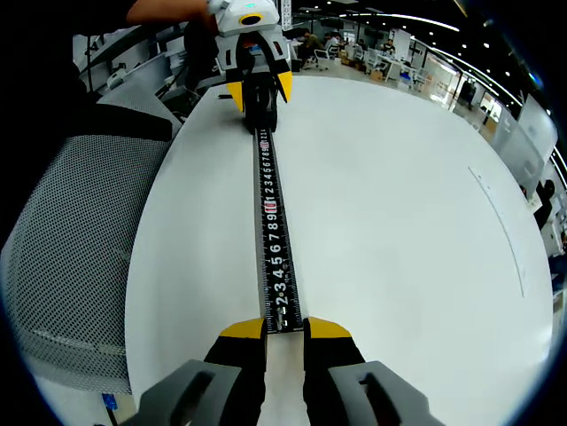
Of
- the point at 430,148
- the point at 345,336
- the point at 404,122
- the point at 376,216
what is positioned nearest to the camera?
the point at 345,336

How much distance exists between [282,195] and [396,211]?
124mm

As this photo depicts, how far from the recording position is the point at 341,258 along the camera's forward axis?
153 mm

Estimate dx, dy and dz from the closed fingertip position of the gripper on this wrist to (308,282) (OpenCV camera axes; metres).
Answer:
(0.014, -0.017, 0.017)

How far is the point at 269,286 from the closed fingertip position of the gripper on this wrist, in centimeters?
2.4

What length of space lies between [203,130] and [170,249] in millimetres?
220

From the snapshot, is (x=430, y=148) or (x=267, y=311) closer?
(x=267, y=311)

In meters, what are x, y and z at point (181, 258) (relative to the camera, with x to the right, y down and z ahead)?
(-0.096, 0.030, 0.153)

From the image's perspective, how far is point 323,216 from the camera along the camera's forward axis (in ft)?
0.571

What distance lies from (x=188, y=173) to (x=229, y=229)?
0.360ft

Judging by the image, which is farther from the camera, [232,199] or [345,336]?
[232,199]

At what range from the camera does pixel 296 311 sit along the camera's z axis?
120 millimetres

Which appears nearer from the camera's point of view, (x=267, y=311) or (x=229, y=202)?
(x=267, y=311)

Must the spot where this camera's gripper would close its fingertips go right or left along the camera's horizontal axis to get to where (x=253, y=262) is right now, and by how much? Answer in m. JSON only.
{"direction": "left", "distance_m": 0.030}

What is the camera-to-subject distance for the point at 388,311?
12.7cm

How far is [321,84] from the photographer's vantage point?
38.5cm

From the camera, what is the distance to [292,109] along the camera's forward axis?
11.49 inches

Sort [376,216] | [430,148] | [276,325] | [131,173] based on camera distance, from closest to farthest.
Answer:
[276,325] < [376,216] < [131,173] < [430,148]

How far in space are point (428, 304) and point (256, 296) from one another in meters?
0.157

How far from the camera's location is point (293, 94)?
0.336m

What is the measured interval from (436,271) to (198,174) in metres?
0.291

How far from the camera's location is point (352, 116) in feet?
0.928

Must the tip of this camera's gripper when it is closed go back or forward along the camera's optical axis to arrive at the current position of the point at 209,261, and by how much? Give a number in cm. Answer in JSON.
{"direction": "forward", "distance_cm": 2.6}

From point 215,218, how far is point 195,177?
7.4cm

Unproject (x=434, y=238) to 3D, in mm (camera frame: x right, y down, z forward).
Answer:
(166, 14, 160)

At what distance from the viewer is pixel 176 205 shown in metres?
0.184

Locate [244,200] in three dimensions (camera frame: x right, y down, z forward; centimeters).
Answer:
(-4.1, -2.6, 18.5)
